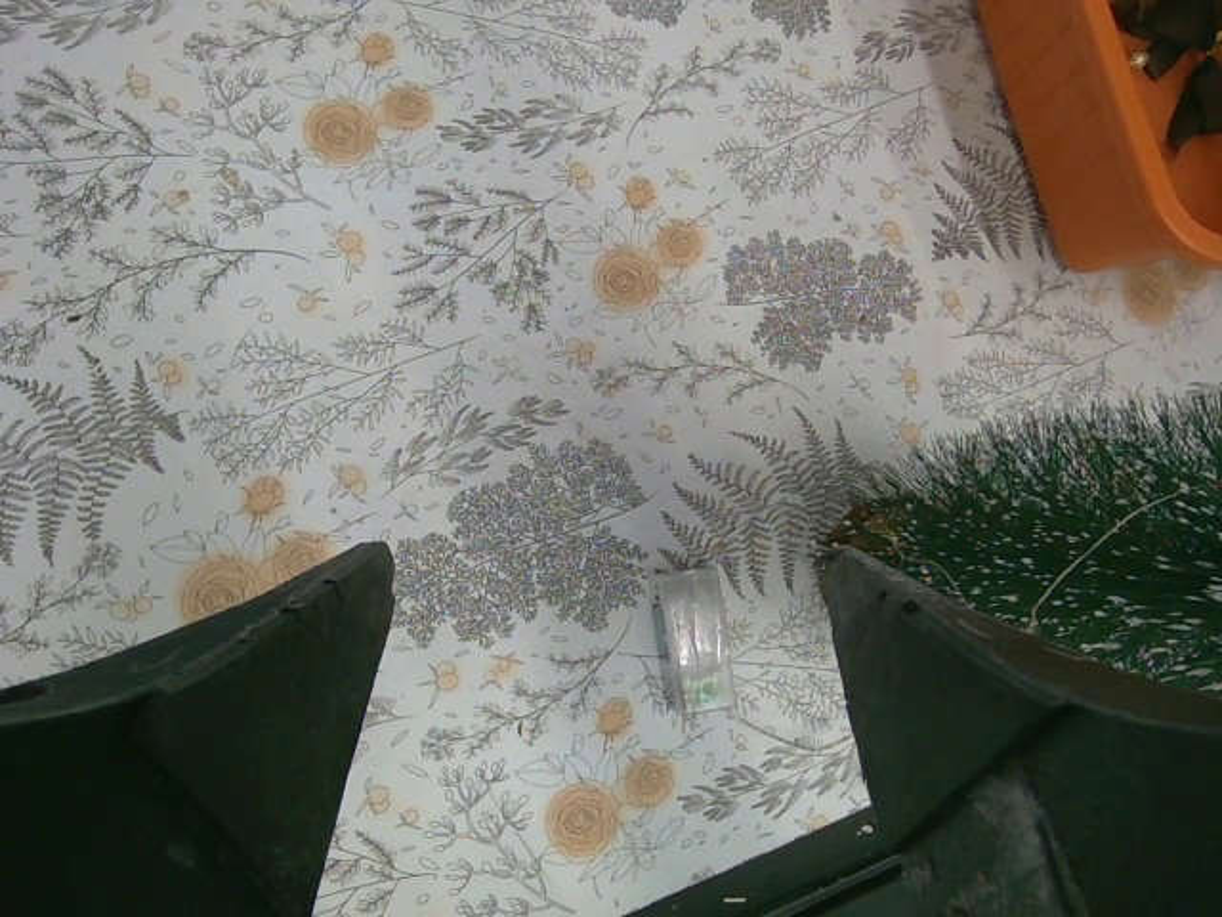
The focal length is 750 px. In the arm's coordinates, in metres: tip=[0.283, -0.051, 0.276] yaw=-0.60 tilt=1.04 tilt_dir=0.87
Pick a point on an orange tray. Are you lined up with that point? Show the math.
Orange tray: pixel (1121, 201)
Going straight down, the gripper lands at: (523, 577)
Gap right in the image ~ 0.320 m
Gap up in the image ~ 0.212 m
Image right, in the arm's axes = (cos(yaw), sin(yaw)) = (cos(-0.60), sin(-0.60)) = (0.825, -0.565)
Image up, in the arm's axes = (-sin(yaw), cos(yaw)) = (0.565, 0.825)
Move = gap right * image right + gap up * image up = 0.320 * (0.825, -0.565) + 0.212 * (0.565, 0.825) = (0.384, -0.006) m
Goal = tip + move = (0.283, -0.051) + (0.384, -0.006) = (0.667, -0.057) m
Length of the move = sqrt(0.384**2 + (-0.006)**2) = 0.384 m
Lined up (within 0.02 m)? 0.384 >= 0.02, so no
